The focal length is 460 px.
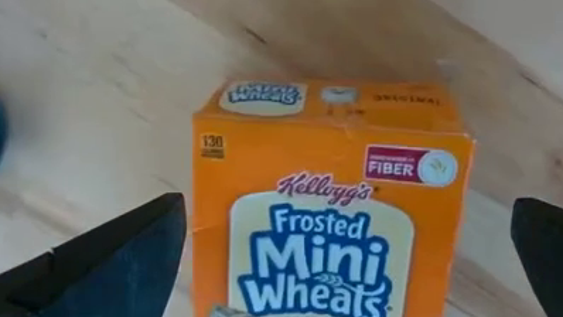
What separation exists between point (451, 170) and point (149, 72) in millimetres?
104

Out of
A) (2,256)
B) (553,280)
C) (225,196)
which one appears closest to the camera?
(553,280)

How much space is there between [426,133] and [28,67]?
0.14 m

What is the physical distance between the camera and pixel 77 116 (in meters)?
0.17

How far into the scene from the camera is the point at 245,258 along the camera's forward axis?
0.13 meters

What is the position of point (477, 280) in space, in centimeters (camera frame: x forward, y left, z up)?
(17.1, -7.4, -4.6)

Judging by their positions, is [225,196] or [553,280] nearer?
[553,280]

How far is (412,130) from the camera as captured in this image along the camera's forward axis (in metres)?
0.11

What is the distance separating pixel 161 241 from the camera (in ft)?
0.31

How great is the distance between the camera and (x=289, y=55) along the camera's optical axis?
0.488 ft

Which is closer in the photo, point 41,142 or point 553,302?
point 553,302

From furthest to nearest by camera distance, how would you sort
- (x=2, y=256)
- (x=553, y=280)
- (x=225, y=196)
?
(x=2, y=256), (x=225, y=196), (x=553, y=280)

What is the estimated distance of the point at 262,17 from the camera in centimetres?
14.5

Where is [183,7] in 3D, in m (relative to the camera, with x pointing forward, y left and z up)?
(0.148, 0.032, 0.049)

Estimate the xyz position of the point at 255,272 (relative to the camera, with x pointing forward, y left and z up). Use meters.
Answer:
(0.131, 0.007, -0.032)

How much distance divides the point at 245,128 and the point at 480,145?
84mm

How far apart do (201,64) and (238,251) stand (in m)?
0.06

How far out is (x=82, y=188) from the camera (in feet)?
0.59

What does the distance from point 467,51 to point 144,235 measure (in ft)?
0.36

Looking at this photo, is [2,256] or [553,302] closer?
[553,302]

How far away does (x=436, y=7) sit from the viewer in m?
0.14

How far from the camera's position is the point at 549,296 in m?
0.09

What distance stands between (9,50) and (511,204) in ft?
0.60
